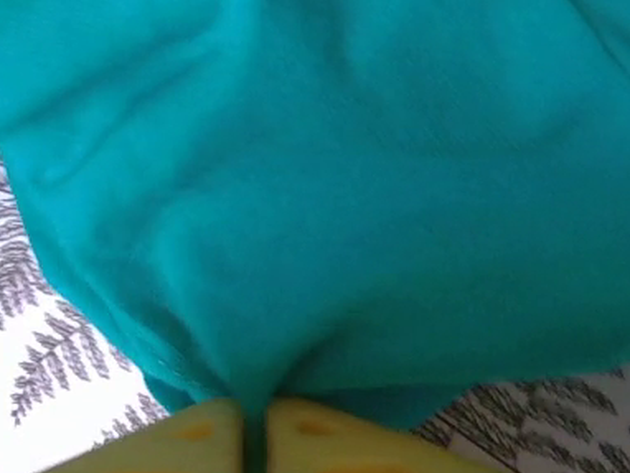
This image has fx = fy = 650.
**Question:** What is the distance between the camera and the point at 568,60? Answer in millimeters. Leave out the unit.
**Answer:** 81

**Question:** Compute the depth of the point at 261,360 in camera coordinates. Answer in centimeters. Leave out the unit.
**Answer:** 9.1

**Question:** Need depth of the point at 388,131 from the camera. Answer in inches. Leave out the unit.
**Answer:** 3.4

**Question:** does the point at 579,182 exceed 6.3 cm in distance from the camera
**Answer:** Yes.

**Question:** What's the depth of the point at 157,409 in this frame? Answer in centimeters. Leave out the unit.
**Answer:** 10.5

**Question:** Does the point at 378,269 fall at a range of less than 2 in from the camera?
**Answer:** No.

